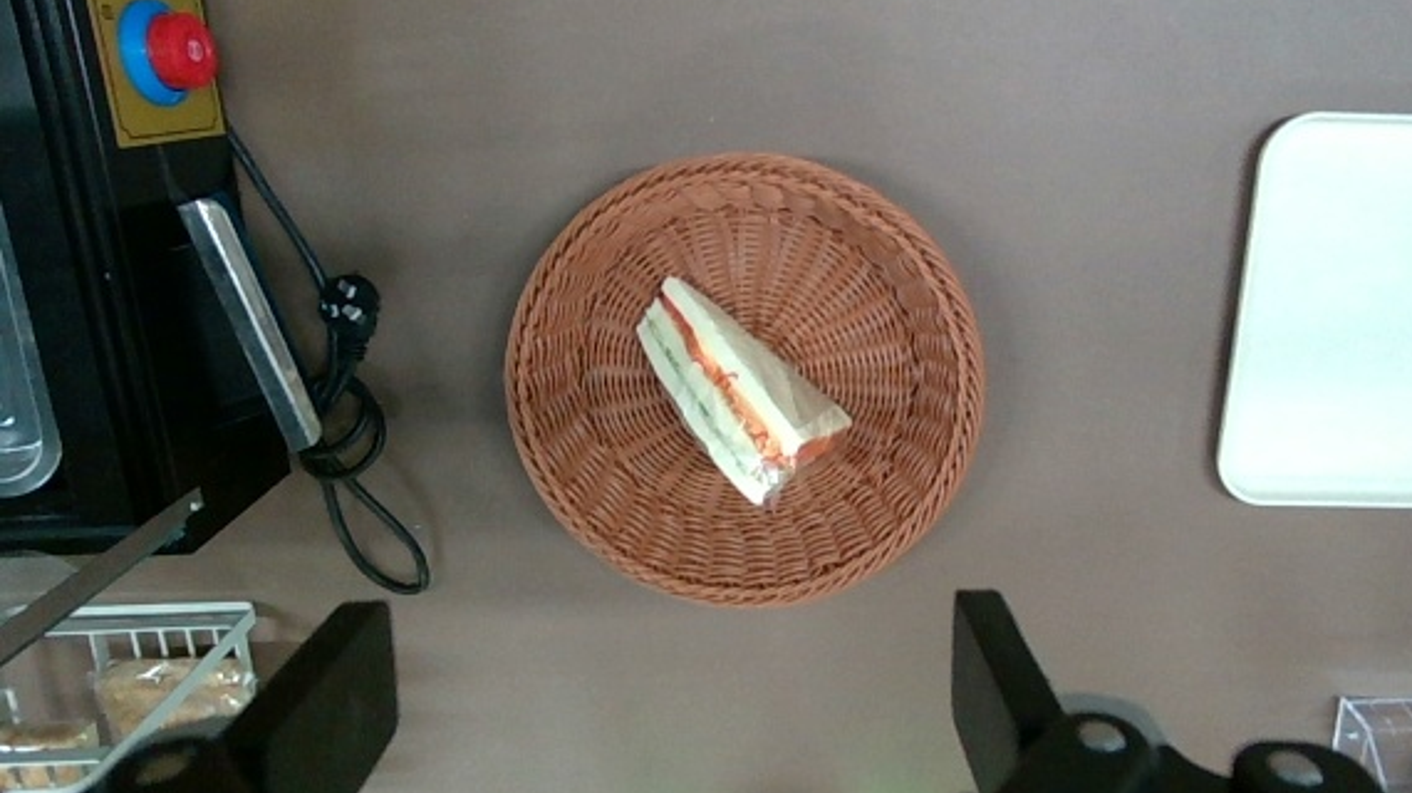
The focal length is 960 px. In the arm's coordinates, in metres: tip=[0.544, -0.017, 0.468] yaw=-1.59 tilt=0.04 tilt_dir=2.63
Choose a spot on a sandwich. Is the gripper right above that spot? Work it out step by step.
Sandwich: pixel (739, 390)
Going straight down, the gripper lands at: (787, 232)
Offset right in the image: about -0.027 m
Offset up in the image: about -0.078 m
Image right, in the arm's axes = (cos(yaw), sin(yaw)) = (cos(-1.59), sin(-1.59)) = (-0.019, -1.000)
Image up, in the arm's axes = (-sin(yaw), cos(yaw)) = (1.000, -0.019)
Move = offset right * image right + offset up * image up = -0.027 * (-0.019, -1.000) + (-0.078) * (1.000, -0.019) = (-0.077, 0.028) m
New position = tip + move = (0.544, -0.017) + (-0.077, 0.028) = (0.467, 0.011) m
Length of the move = sqrt((-0.077)^2 + 0.028^2) = 0.082 m
Lined up (within 0.02 m)? 0.082 >= 0.02, so no
